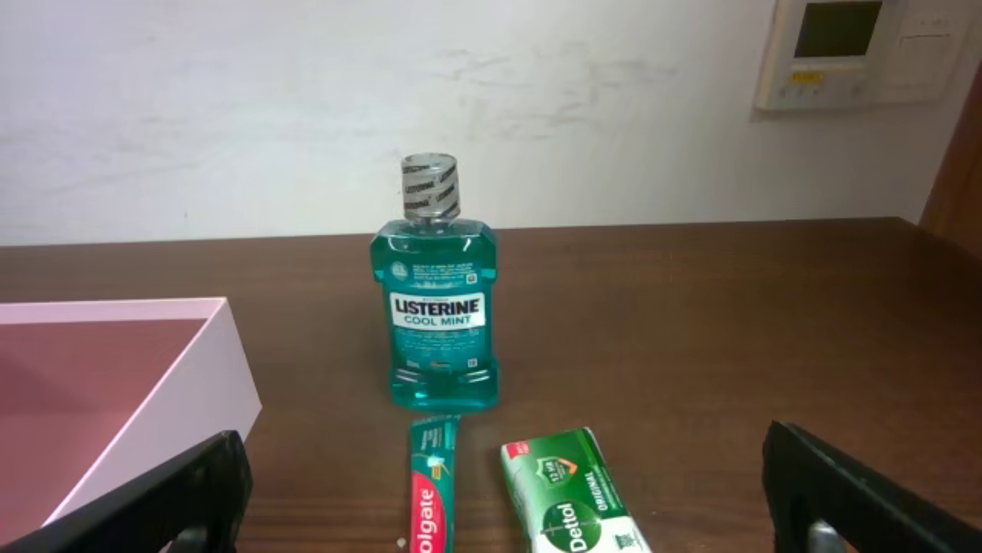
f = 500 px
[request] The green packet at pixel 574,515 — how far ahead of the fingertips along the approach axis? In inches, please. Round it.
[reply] Roughly 4 in.
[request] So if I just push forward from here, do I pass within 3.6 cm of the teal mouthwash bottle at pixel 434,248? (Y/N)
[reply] N.
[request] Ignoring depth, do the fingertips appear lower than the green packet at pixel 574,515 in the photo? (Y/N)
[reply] N.
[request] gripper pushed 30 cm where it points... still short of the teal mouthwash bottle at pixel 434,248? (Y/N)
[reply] N.
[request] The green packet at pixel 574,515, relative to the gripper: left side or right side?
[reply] Right.
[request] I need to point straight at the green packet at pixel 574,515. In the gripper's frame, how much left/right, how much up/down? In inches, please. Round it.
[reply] Right 2 in, down 6 in.
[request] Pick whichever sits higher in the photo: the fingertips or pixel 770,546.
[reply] The fingertips.
